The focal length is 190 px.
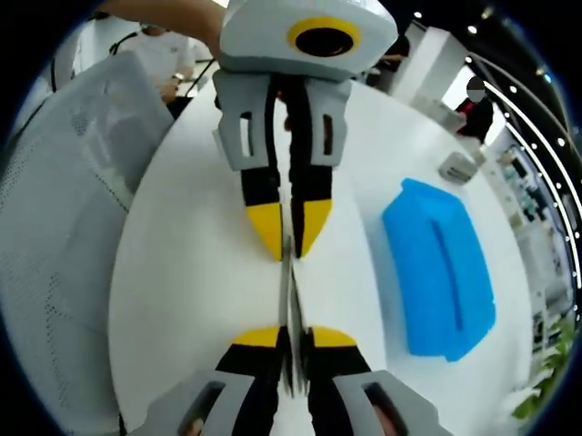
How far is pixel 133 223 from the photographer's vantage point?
0.13 metres

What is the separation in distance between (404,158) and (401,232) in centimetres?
21.0

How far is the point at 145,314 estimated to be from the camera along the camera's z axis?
4.02 inches

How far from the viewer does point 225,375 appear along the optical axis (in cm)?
5.1

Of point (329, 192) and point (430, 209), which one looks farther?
point (430, 209)

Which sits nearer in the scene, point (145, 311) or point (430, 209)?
point (145, 311)

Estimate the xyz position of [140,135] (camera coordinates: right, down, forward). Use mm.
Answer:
(-200, -125, 169)

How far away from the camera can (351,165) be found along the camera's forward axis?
234 millimetres

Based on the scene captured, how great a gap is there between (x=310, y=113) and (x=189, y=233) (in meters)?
0.13

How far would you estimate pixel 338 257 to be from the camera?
0.16 meters

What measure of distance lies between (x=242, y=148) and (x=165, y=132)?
211mm

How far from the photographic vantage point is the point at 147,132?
0.18m

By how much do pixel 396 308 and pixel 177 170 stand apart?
25.7cm

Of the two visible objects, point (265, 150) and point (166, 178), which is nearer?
point (265, 150)

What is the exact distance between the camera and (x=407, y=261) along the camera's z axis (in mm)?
156

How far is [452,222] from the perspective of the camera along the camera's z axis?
19.1cm

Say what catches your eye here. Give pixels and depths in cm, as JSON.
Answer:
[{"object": "tweezers", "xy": [289, 292], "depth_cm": 13.8}]

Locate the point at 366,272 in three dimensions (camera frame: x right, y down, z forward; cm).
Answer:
(6.6, 3.8, 16.3)
